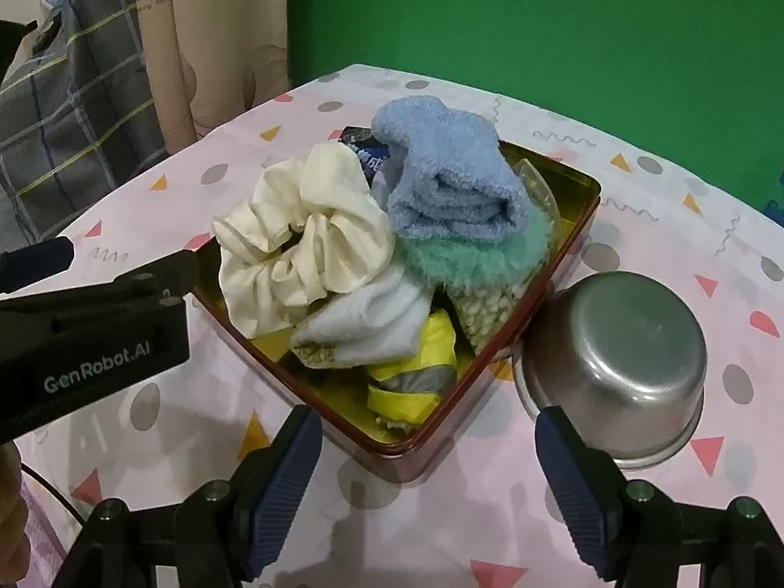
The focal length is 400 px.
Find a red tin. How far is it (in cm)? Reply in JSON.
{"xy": [436, 436], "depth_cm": 16.1}
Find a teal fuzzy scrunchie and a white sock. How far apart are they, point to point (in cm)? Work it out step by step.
Teal fuzzy scrunchie: pixel (478, 257), depth ≈ 17.2 cm
White sock: pixel (369, 325), depth ≈ 16.4 cm
Offset in the image plane ≈ 5.5 cm
Depth offset = 17.2 - 16.4 = 0.8 cm
Total distance = √(offset in the image plane² + depth offset²) = √(5.5² + 0.8²) = 5.6 cm
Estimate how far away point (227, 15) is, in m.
0.386
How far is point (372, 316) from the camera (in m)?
0.168
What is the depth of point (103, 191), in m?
0.546
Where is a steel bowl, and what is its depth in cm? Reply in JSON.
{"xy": [622, 355], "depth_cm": 18.1}
